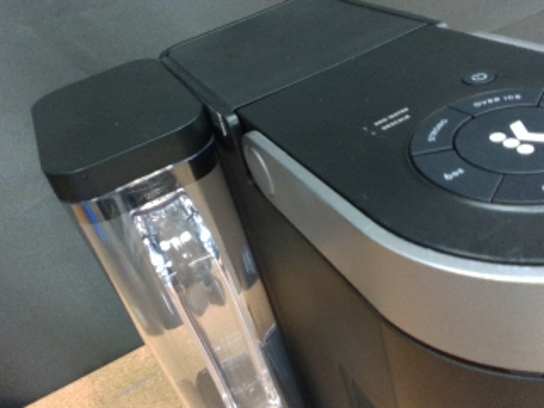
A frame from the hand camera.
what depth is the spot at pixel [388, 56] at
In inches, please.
~9.2 inches
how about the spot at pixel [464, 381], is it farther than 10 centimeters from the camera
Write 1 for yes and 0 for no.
1
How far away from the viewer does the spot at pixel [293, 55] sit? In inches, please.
~10.5 inches
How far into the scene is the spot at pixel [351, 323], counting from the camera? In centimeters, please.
~19.4 centimeters
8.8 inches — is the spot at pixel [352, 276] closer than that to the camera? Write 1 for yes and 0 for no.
1
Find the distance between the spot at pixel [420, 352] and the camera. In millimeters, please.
~150 millimeters
